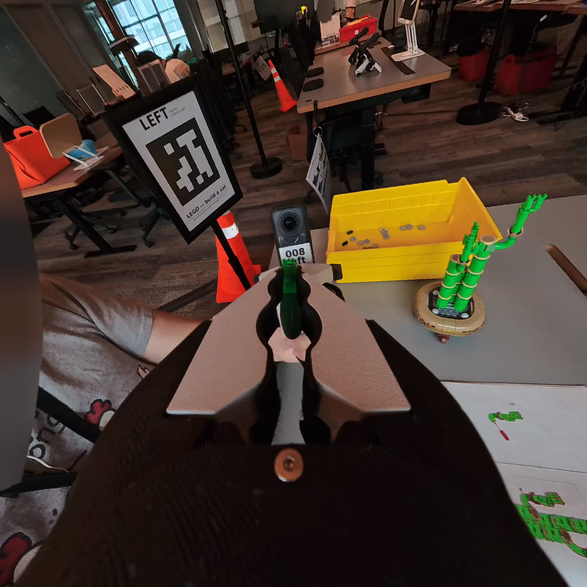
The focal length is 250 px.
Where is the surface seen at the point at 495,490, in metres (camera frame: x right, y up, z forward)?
(0.041, -0.040, 0.050)

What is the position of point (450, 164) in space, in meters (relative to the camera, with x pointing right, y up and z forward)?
(1.328, 1.092, 2.088)

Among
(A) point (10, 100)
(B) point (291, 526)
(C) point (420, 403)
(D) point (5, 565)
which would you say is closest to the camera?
(B) point (291, 526)

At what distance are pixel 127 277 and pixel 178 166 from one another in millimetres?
1849

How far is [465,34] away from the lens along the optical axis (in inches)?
126.56

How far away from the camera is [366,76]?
4.695 feet

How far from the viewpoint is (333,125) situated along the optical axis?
5.358 ft

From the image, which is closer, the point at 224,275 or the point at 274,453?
the point at 274,453

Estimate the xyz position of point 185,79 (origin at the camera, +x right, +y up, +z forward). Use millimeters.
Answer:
(-242, 481, 552)

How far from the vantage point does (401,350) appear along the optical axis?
0.268 feet

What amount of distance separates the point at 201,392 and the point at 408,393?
0.189ft

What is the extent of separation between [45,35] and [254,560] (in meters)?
7.642

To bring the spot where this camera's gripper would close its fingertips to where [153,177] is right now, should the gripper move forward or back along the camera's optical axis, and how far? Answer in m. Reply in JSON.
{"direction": "forward", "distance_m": 0.416}

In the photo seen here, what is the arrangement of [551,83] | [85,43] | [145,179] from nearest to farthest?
[145,179]
[551,83]
[85,43]

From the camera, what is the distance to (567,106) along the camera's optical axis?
218.5 cm

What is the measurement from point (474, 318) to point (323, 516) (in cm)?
42.4

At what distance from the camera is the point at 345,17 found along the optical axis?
11.893 ft

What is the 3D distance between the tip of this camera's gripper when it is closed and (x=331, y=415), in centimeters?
9.7

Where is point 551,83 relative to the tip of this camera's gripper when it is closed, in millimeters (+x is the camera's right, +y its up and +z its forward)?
(2813, 2270, 2526)

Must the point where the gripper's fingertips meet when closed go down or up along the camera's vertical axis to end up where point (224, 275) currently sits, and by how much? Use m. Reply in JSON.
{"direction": "up", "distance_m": 0.093}

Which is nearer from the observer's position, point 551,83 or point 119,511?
point 119,511

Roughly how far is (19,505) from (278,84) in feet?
17.848

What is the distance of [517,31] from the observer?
2.484 m

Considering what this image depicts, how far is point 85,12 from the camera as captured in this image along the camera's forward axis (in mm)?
4895

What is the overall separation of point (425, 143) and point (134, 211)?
330.5cm

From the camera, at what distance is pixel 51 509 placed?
10.25 inches

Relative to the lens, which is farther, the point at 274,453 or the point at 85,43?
the point at 85,43
